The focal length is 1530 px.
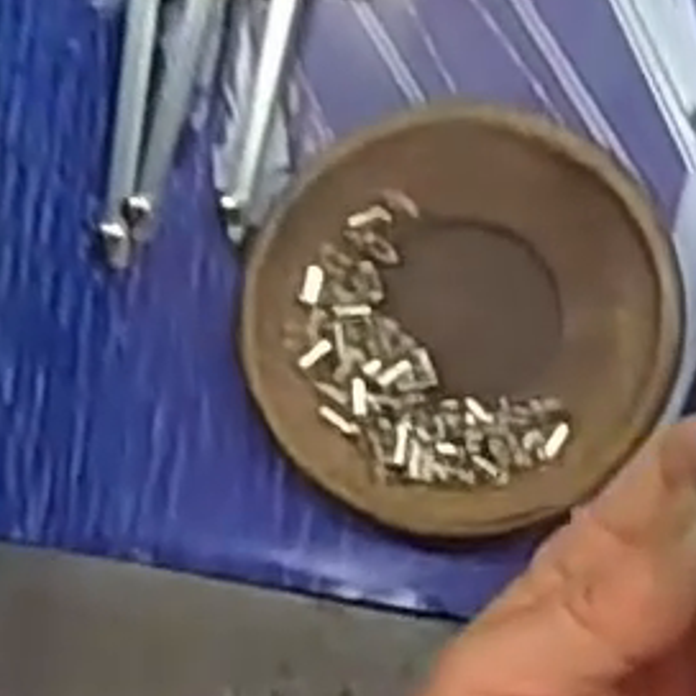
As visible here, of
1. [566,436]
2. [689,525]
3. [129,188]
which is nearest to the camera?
[689,525]

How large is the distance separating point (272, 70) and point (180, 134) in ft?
0.104

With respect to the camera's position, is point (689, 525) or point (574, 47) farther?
point (574, 47)

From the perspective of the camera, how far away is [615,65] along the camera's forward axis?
405 mm

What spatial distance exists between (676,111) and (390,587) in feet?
0.491

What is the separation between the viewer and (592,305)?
39.5 cm

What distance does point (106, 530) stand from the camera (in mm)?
442

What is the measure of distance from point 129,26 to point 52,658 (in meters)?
0.180

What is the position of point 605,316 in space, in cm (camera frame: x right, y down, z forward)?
(6.7, -0.8, 39.3)

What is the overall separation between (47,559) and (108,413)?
0.144 feet

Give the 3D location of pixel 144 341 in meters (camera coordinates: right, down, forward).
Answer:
(-0.057, -0.002, 0.439)

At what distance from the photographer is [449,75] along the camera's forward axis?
41.8cm

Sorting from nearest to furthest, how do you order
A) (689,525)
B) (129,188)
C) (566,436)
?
(689,525)
(566,436)
(129,188)

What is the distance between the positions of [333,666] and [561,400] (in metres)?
0.097

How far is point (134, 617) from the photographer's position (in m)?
0.437

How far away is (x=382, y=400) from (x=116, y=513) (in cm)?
8.7

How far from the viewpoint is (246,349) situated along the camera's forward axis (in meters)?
0.413

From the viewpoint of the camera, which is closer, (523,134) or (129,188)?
(523,134)

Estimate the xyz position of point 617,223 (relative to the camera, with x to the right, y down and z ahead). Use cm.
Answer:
(7.0, -3.2, 39.1)

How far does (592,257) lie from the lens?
39.5 centimetres

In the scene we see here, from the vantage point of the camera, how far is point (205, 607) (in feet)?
1.406

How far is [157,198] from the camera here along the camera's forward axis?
1.430ft
